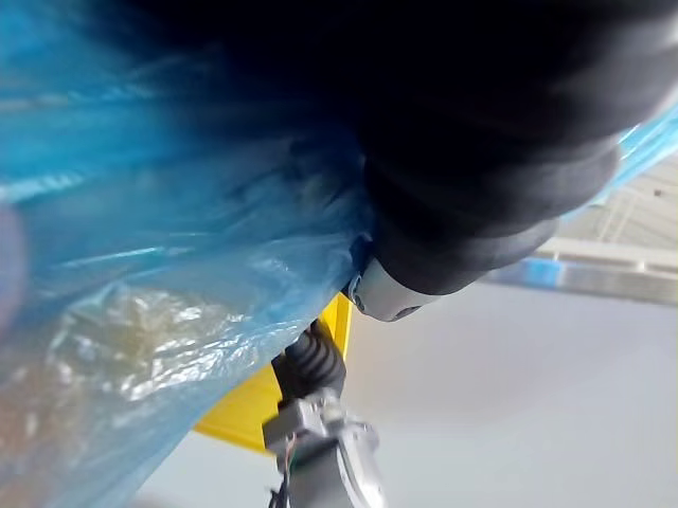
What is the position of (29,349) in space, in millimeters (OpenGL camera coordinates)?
(-71, -19, -71)

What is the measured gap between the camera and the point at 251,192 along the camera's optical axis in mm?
85

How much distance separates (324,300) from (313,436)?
0.136m

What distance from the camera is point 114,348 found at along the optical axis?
3.10 inches

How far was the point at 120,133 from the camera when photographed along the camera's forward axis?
0.229 ft

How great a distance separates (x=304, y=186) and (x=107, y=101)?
0.150ft

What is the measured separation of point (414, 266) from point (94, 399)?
0.087 meters

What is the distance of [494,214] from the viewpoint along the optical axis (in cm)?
6.4

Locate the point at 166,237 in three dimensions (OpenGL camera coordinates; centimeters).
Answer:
(-4.5, 0.7, -8.0)

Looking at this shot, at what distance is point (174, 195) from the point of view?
0.257 feet

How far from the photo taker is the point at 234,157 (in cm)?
8.1

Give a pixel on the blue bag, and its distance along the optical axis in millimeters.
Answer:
[139, 265], 79 millimeters

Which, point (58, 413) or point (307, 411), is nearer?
point (58, 413)

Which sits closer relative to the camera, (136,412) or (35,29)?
(35,29)

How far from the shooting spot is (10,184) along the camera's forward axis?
6.2 centimetres

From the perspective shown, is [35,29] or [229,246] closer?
[35,29]

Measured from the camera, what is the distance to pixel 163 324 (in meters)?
0.083
